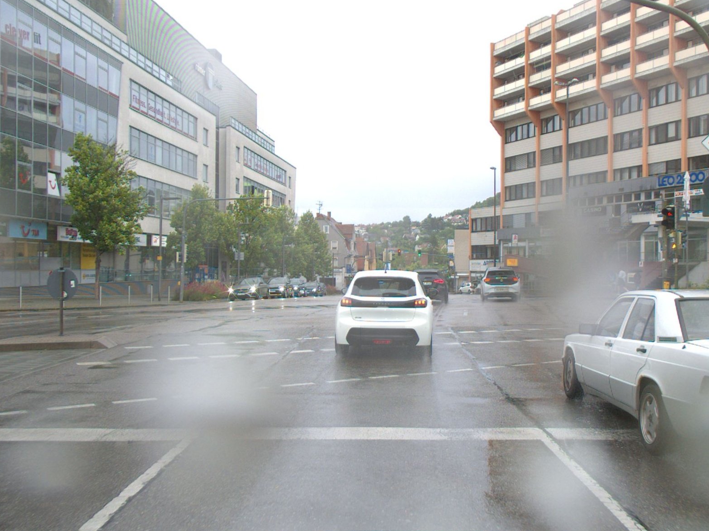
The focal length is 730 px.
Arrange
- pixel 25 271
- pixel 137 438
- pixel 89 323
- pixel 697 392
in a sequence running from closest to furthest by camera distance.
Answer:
pixel 697 392 → pixel 137 438 → pixel 89 323 → pixel 25 271

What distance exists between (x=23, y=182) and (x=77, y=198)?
325cm

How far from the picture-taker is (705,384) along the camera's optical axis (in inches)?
212

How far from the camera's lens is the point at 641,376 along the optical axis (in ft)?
21.3

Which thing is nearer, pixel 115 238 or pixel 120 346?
pixel 120 346

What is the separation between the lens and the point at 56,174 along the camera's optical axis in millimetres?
46622

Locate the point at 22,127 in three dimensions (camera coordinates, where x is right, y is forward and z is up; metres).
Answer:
(-19.08, 42.75, 7.60)

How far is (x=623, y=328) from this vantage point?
7.51 metres

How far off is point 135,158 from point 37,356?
48.0m

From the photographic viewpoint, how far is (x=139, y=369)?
11.0 metres

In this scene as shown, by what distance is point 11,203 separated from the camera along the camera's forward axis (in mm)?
41772

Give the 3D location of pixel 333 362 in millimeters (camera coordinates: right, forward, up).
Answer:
(-324, 11649, -1470)

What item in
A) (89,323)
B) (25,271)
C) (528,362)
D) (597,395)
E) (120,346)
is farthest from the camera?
(25,271)

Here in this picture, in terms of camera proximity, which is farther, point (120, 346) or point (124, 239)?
point (124, 239)

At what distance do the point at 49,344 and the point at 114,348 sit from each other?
1.08 meters

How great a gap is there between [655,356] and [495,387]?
340 centimetres

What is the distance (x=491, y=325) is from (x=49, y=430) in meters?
13.8

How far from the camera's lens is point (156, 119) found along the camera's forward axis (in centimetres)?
6285

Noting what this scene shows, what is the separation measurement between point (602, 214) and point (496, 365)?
6572 cm

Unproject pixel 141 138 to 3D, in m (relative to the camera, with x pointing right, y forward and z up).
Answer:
(-17.22, 59.74, 9.79)

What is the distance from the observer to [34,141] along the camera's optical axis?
43.8 metres

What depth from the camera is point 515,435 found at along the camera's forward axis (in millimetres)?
6786

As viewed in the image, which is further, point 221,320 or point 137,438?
point 221,320
